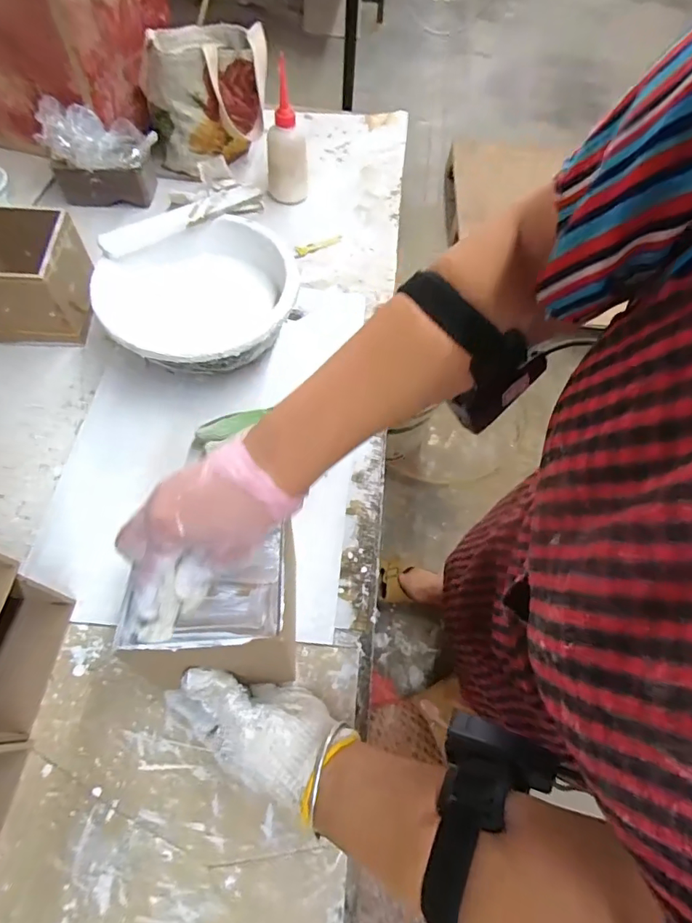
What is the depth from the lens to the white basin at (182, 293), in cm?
56.1
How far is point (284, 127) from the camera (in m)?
0.671
